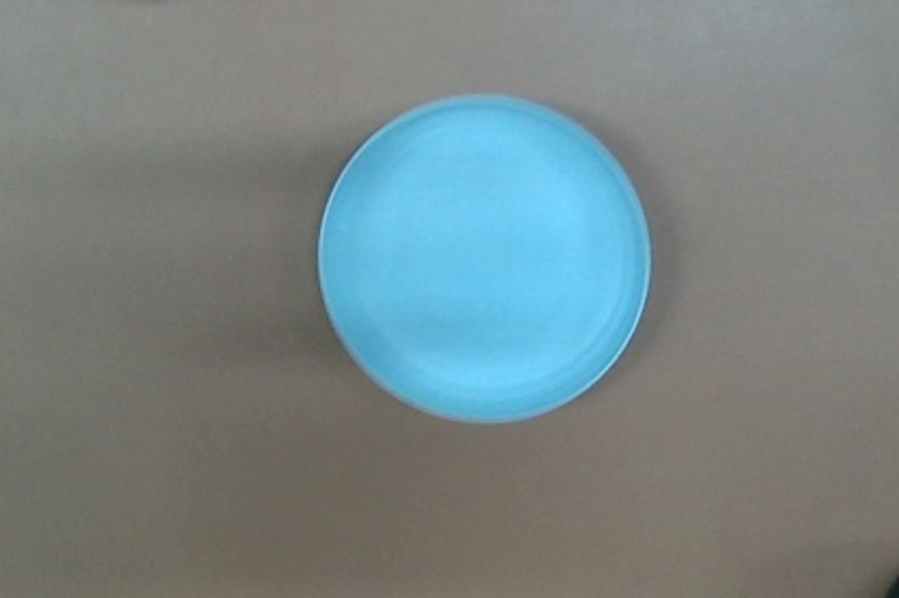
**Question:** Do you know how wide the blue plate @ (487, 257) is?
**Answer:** approximately 20.0 cm

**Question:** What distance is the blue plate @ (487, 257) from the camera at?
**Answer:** approximately 51.6 cm

